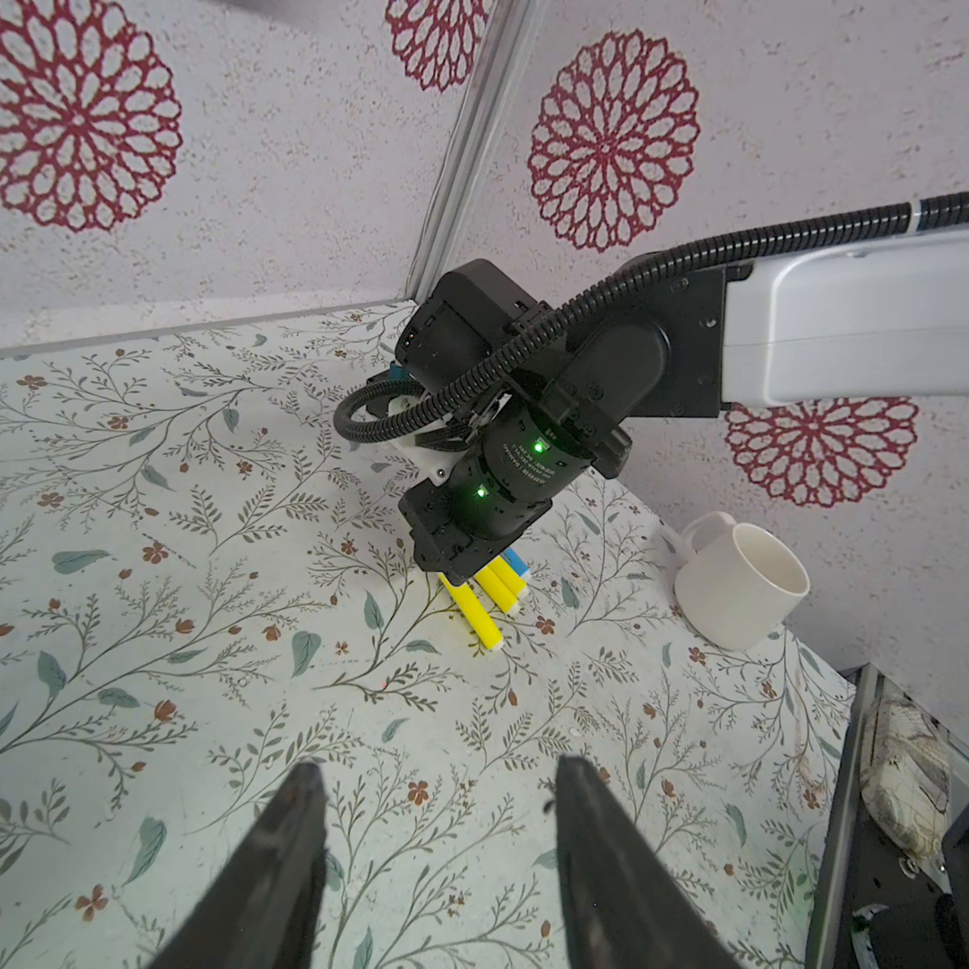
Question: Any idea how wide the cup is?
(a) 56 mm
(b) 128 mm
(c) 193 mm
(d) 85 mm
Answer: b

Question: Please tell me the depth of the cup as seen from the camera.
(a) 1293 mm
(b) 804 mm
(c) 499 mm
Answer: c

